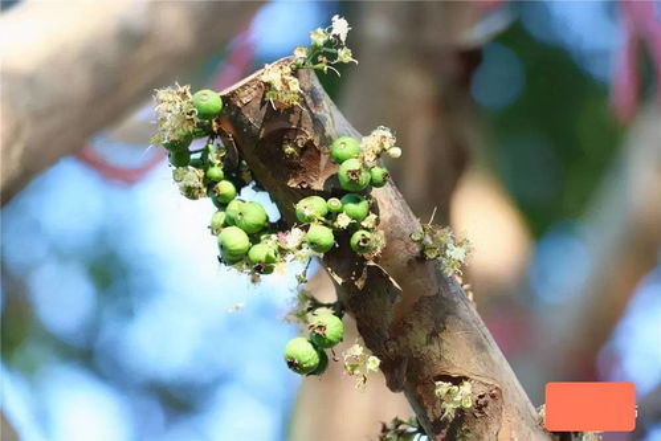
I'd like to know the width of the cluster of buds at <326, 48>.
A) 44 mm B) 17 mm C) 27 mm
B

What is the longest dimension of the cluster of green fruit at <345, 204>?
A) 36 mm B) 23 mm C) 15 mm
A

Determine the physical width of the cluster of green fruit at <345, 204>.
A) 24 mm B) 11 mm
A

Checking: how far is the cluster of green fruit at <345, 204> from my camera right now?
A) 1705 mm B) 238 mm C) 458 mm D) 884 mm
C

